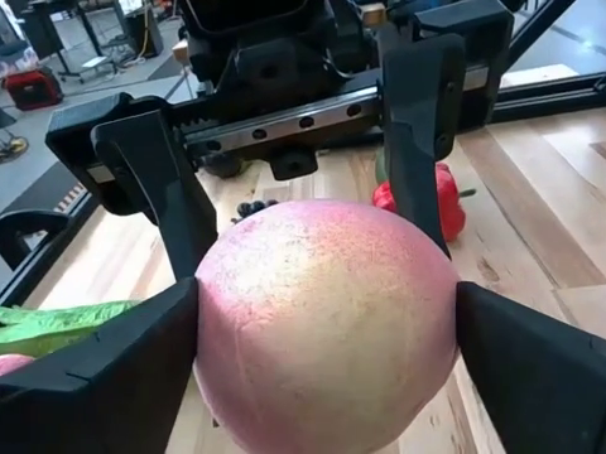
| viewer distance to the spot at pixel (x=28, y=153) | 329.1cm |
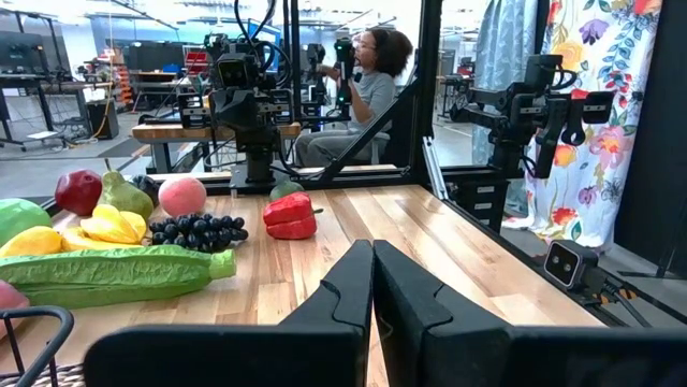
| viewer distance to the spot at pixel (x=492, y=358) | 3.9cm |
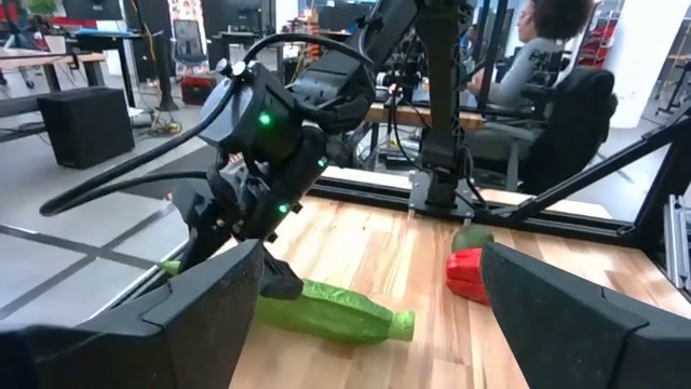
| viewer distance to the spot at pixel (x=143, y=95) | 399.6cm |
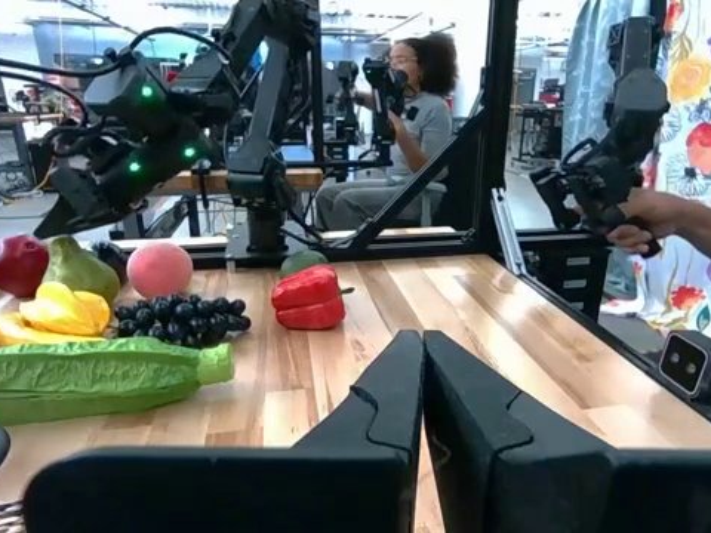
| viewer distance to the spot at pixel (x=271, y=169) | 67.5cm |
